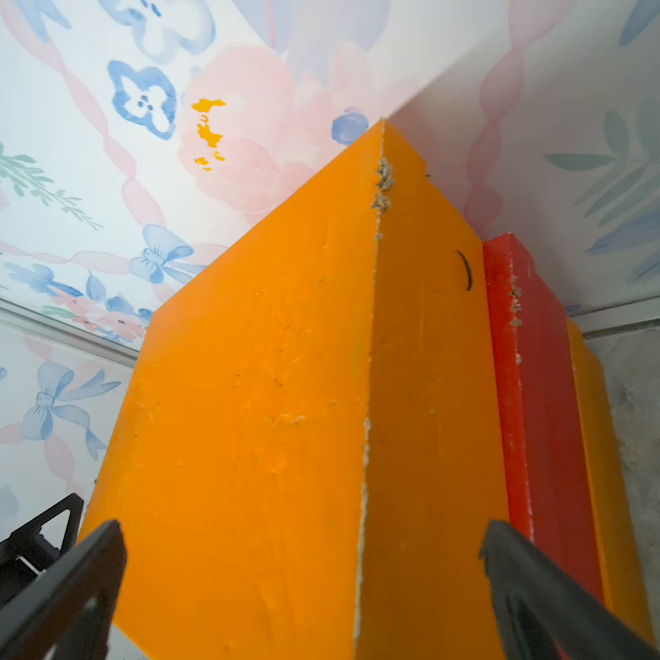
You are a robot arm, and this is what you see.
fingertip approach distance the orange box at pixel [301, 487]: 4.1cm
the orange box at pixel [301, 487] sideways correction: 0.6cm left
